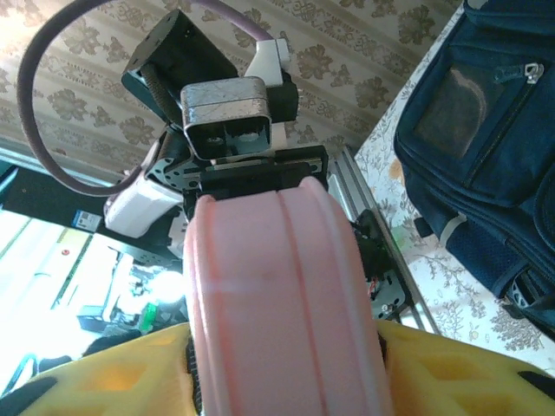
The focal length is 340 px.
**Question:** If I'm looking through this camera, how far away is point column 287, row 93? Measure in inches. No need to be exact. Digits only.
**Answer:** 6

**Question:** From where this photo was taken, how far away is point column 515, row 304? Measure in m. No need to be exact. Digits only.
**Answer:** 0.27

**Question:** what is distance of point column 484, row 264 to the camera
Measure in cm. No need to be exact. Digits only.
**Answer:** 30

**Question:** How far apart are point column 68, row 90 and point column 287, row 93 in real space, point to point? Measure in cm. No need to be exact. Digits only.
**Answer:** 65

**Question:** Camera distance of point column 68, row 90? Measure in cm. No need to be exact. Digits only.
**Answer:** 64

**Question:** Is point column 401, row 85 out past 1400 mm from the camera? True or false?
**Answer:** false

